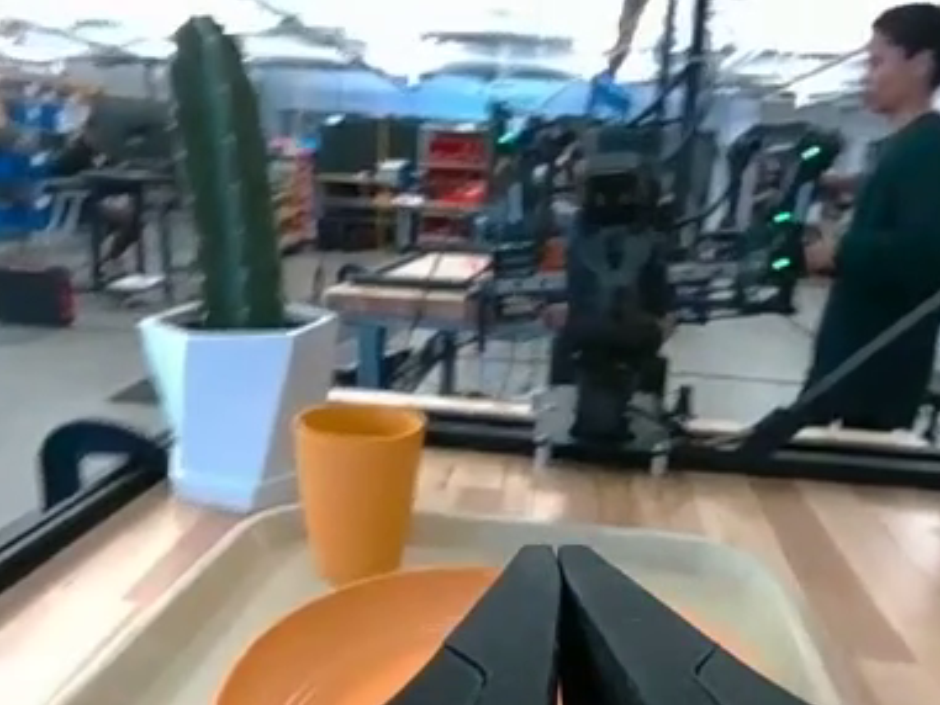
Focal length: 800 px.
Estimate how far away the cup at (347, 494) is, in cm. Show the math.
True size ≈ 6.9 cm
Edge pixels: (299, 494), (413, 494)
Size in the image = 413 - 299 = 114 px
Depth = focal length × true size / size in the image = 800 × 6.9 / 114 = 48.4 cm
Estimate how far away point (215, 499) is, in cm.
61.3
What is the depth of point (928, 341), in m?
0.712
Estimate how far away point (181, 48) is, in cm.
55.6
